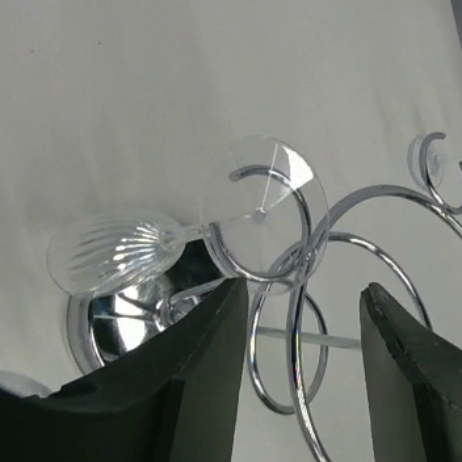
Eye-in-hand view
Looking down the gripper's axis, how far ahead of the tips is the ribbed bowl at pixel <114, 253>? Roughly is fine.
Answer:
Around 15 cm to go.
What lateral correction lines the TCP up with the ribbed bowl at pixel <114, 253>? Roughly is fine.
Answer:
From here, 14 cm left.
